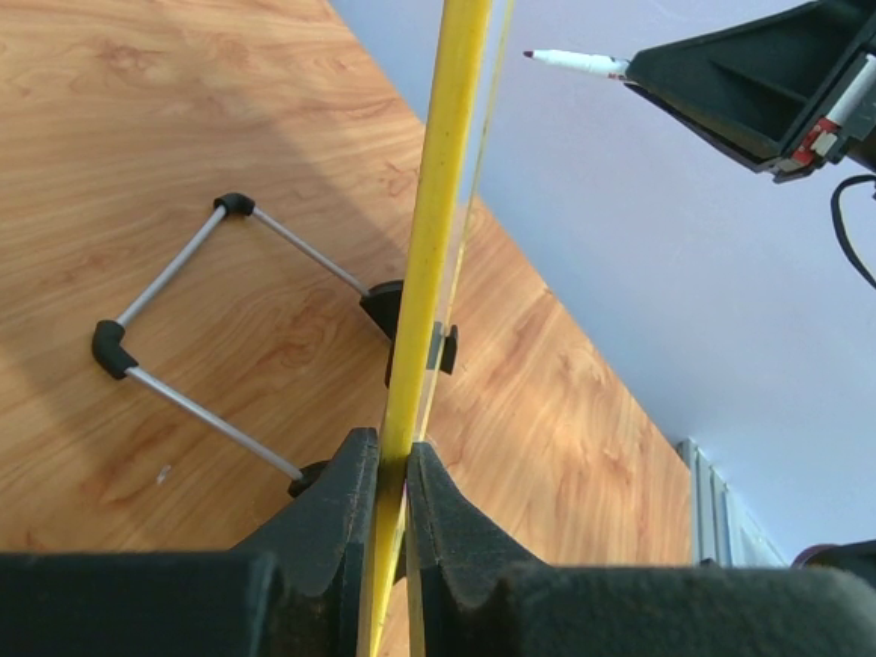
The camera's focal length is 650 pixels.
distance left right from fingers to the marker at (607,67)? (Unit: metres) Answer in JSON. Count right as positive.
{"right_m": 0.099}
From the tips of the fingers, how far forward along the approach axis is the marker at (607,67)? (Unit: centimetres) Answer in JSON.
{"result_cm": 23.4}
